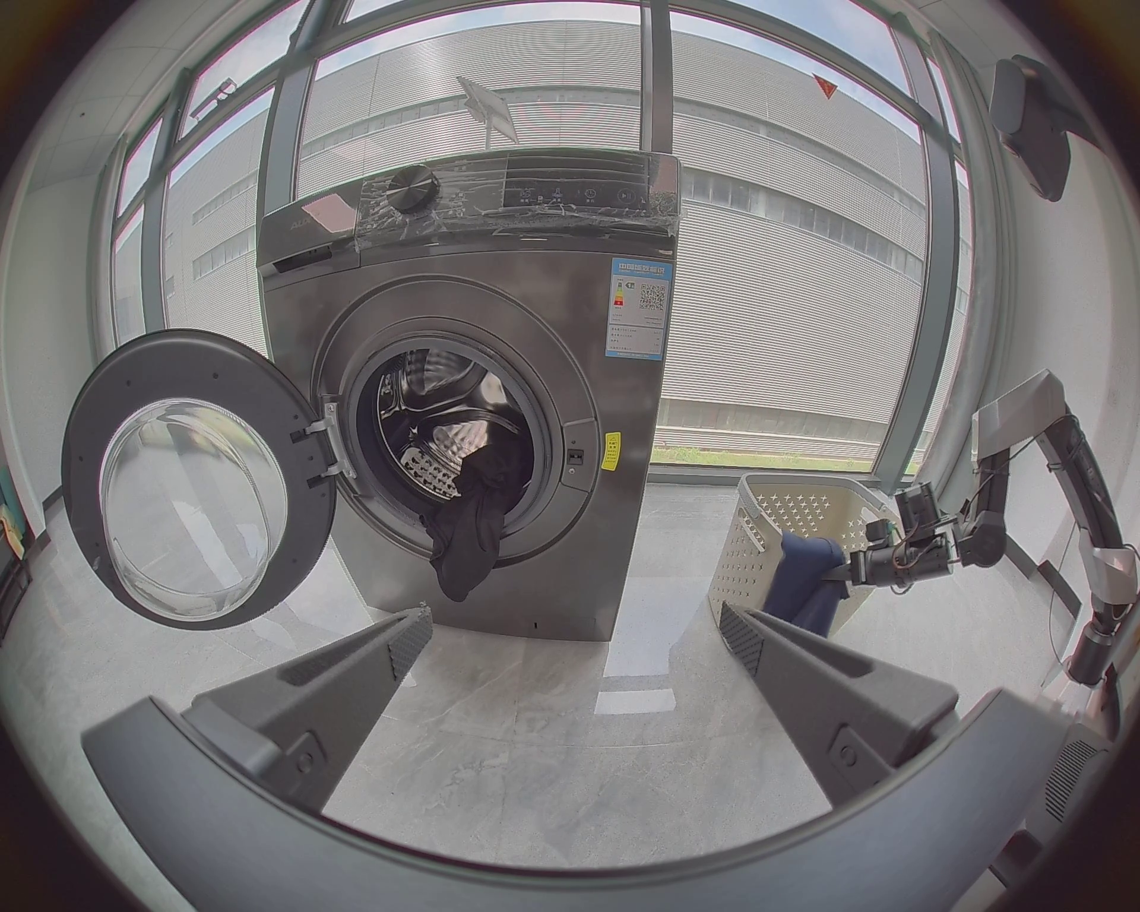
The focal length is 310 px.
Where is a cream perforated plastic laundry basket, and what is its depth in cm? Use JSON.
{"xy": [805, 504], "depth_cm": 63.8}
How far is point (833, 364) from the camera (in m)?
1.058
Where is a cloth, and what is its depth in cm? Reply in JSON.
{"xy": [805, 599], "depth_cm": 42.8}
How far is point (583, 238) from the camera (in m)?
0.280
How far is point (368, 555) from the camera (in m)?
0.527
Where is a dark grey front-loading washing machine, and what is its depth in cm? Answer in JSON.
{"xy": [453, 305], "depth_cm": 32.7}
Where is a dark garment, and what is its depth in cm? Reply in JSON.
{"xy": [465, 527], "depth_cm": 45.7}
